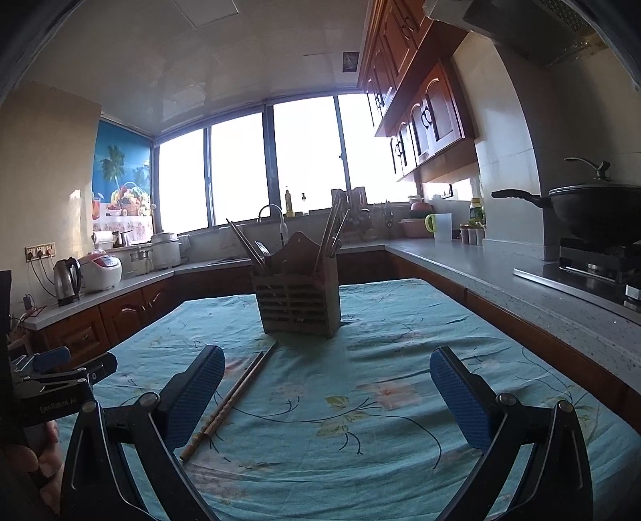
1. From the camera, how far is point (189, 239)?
2.01m
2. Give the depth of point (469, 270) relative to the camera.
0.53m
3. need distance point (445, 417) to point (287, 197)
1.93m
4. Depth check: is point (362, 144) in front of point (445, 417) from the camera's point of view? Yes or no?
no
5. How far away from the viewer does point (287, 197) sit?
1.91m
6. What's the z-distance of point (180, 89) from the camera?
1.36m
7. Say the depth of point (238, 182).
2.11m
